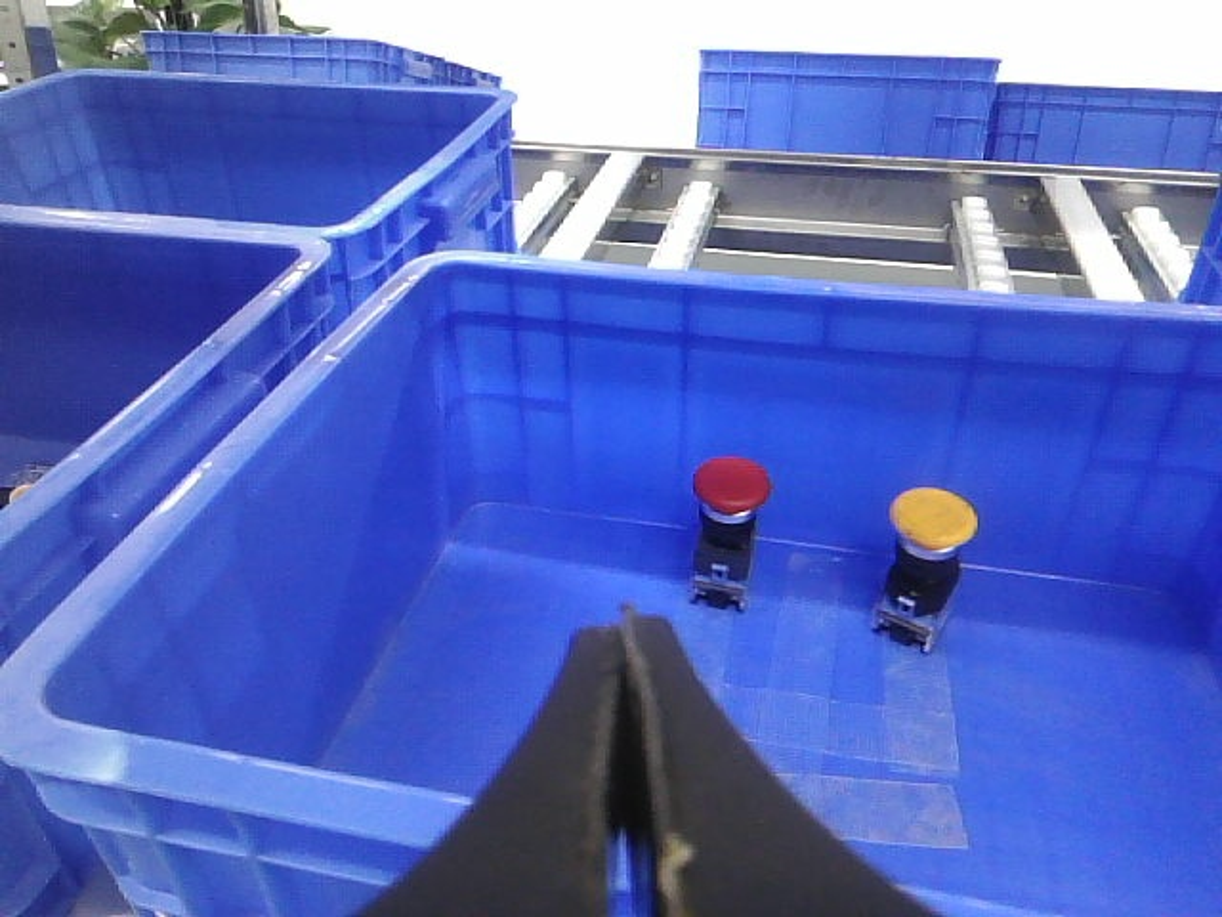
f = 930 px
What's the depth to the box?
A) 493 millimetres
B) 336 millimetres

A

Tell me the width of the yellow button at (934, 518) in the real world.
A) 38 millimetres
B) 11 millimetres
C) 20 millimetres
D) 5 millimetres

A

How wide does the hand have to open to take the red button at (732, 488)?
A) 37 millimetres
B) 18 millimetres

A

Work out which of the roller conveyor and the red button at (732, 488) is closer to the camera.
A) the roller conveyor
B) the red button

B

